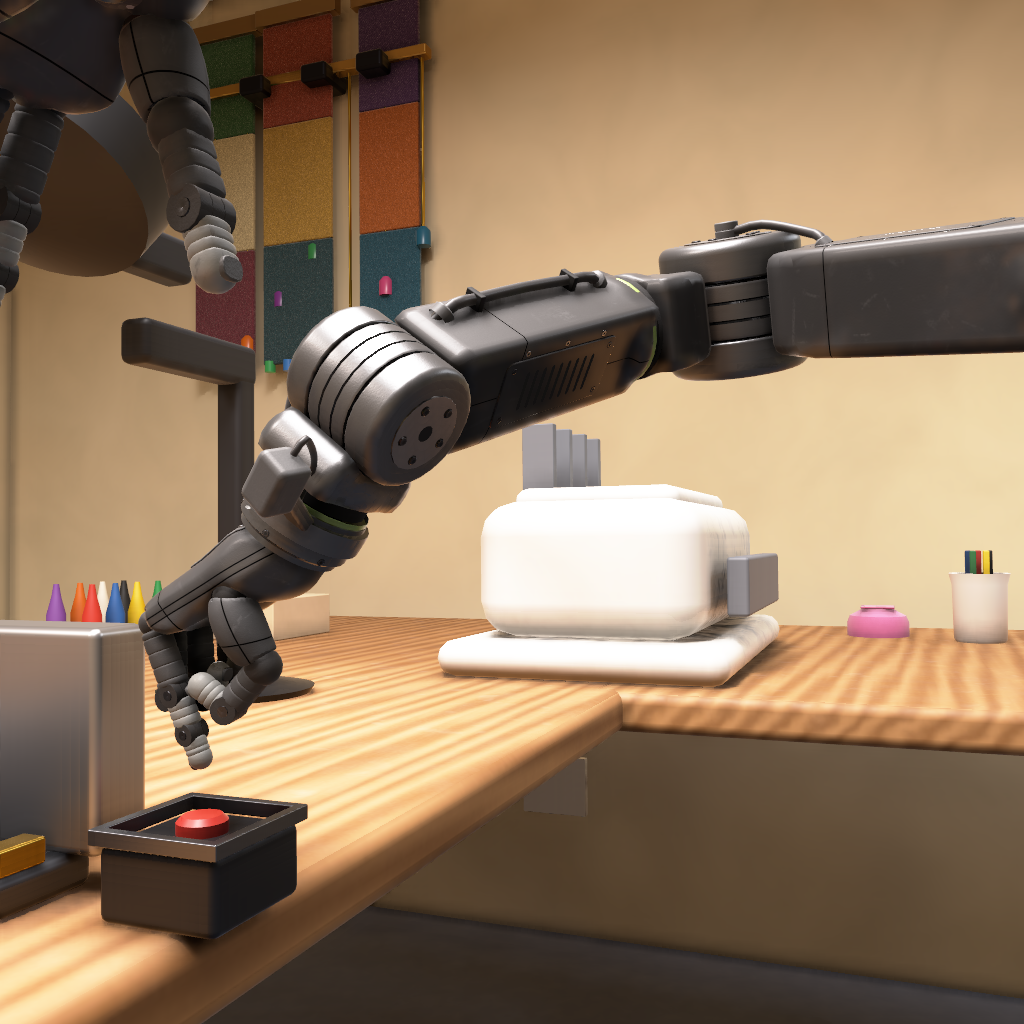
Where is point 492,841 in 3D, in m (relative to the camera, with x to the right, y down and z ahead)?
(-0.050, 0.843, 2.507)

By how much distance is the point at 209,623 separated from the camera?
52.8 centimetres

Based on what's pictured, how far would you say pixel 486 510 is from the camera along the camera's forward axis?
253.6 cm

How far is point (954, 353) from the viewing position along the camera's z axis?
0.527m

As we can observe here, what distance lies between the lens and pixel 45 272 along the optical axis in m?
3.104

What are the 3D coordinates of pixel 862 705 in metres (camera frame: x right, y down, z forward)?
(0.391, 0.216, 1.093)

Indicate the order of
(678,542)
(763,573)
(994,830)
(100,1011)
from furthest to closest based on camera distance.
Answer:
(994,830), (763,573), (678,542), (100,1011)

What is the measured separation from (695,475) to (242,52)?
176.8cm

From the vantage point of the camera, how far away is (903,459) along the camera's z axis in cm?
217.5

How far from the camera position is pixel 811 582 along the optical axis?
2.240 metres

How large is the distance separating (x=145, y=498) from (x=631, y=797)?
1.668m

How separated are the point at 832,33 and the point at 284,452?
7.516 ft

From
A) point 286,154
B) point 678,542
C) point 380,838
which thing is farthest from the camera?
point 286,154

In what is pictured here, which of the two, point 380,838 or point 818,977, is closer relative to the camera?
point 380,838

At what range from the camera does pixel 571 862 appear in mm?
2429

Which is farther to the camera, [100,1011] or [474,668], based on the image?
[474,668]

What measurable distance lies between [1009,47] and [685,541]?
62.81 inches

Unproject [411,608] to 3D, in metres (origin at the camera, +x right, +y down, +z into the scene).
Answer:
(-0.268, 0.257, 2.607)

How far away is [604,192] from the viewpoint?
244.2cm

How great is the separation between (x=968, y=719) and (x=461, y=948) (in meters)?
1.656

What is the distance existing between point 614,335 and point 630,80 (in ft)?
6.922

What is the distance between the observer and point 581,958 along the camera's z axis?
2.286 meters

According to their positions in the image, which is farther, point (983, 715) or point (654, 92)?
point (654, 92)
